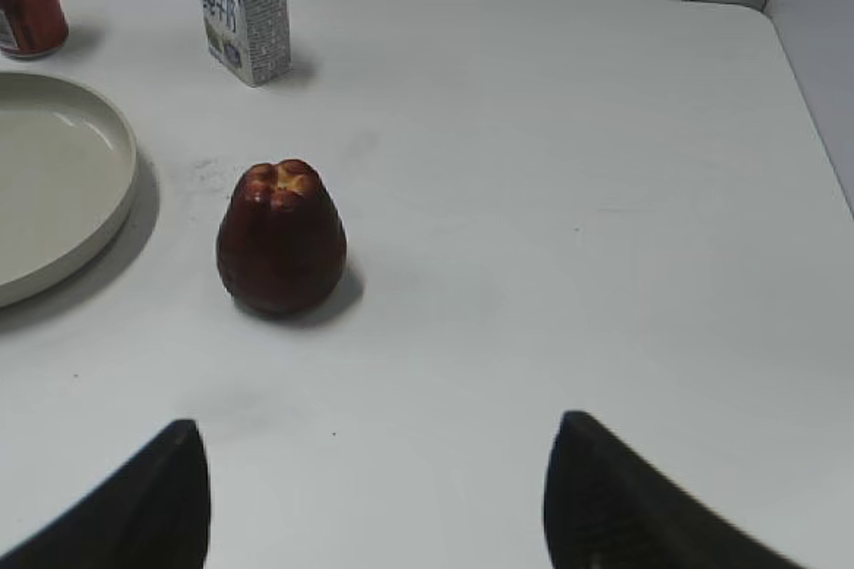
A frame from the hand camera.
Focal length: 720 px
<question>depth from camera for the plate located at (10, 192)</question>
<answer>450 millimeters</answer>
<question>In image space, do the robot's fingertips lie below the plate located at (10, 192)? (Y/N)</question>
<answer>Y</answer>
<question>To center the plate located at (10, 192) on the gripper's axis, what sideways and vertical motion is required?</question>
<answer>224 millimeters to the left, then 38 millimeters down</answer>
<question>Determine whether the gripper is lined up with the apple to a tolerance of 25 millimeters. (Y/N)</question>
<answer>N</answer>
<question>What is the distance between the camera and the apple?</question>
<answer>353 millimeters</answer>
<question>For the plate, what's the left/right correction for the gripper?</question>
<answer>224 millimeters to the left</answer>
